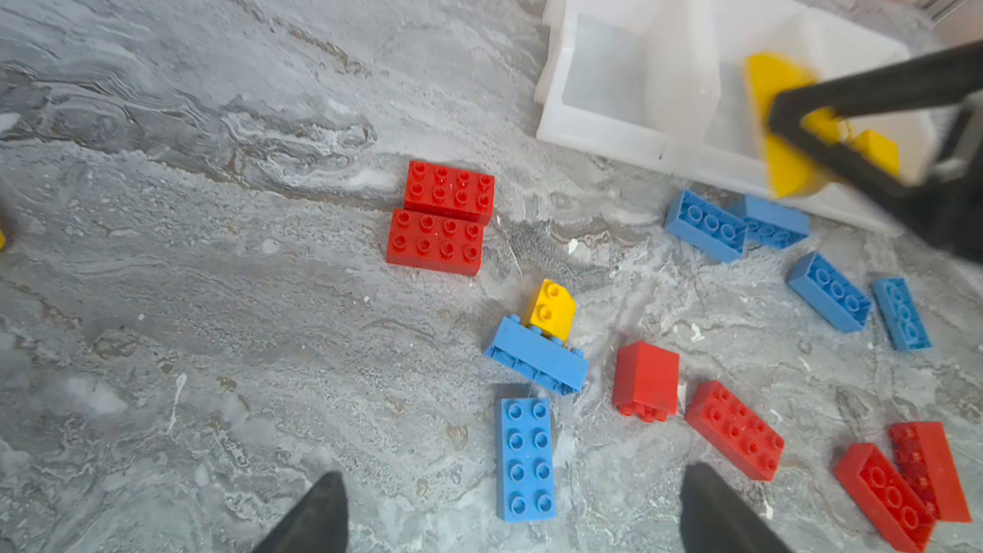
From the small yellow studded brick at <550, 308>, the jaws are off to the left as seen in the photo.
Sliding the small yellow studded brick at <550, 308> over to the long blue studded plastic brick at <525, 458> would move it in the image in this vertical direction: down.
